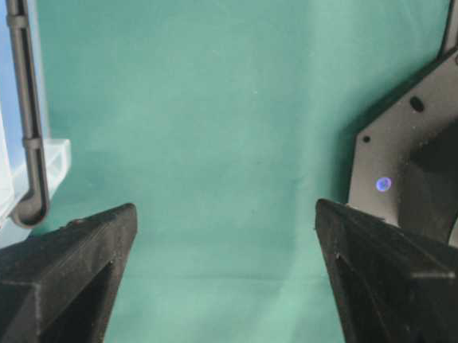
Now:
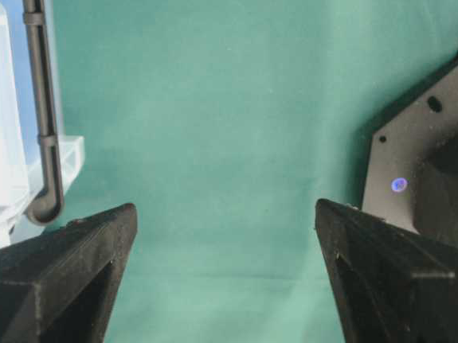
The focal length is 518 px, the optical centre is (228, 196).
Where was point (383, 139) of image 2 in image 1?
[367, 139]
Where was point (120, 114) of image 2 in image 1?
[106, 116]
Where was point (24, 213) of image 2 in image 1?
[9, 216]
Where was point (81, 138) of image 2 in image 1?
[68, 140]
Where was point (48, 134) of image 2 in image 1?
[33, 136]
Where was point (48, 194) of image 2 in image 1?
[33, 197]
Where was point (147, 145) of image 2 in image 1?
[134, 147]
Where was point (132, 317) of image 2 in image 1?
[121, 320]
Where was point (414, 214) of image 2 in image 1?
[399, 213]
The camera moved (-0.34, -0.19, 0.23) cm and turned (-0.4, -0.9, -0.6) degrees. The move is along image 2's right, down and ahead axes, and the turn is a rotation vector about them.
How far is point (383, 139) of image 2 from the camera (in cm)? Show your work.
Same point in image 1: (367, 139)
Lens distortion: small
Corrected for the turn = (367, 139) rotated by (0.4, 0.9, 0.6) degrees = (376, 137)
Shift in x = 376 - 383 = -7 px, too small to triangulate
Estimated depth ≈ 34.5 cm
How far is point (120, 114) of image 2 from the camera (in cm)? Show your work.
Same point in image 1: (106, 116)
Lens distortion: small
Corrected for the turn = (106, 116) rotated by (0.4, 0.9, 0.6) degrees = (115, 111)
Shift in x = 115 - 120 = -5 px, too small to triangulate
Estimated depth ≈ 35.6 cm
